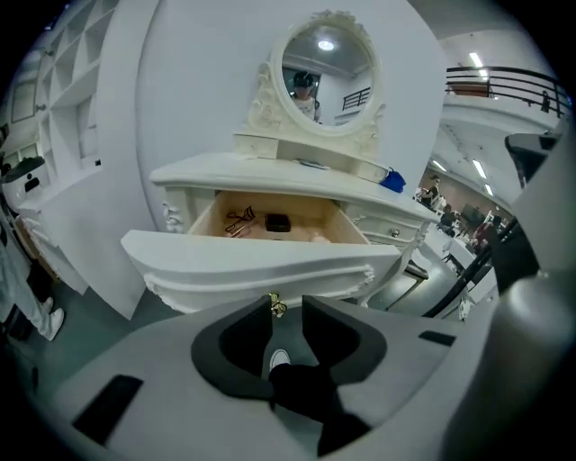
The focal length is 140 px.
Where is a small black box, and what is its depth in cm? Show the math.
Location: (277, 221)
Edges: (265, 222), (290, 222)
Apparent size = 290 − 265 = 25 px
True size ≈ 6.6 cm
Distance from the camera = focal length × true size / apparent size = 140 × 6.6 / 25 = 37.0 cm
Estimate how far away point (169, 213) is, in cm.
28.2
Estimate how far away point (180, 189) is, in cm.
25.6
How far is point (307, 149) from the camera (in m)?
0.54
